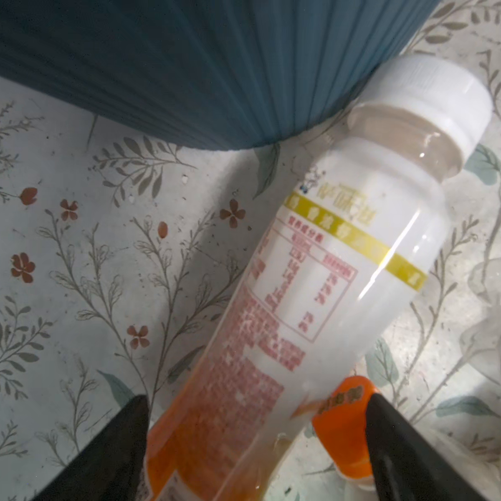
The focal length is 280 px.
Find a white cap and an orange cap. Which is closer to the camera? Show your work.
White cap: pixel (431, 94), depth ≈ 8.1 cm
Orange cap: pixel (340, 416), depth ≈ 10.8 cm
Depths: 8.1 < 10.8
Answer: white cap
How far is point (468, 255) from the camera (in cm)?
12.7
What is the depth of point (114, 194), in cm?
15.1
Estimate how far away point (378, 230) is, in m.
0.077
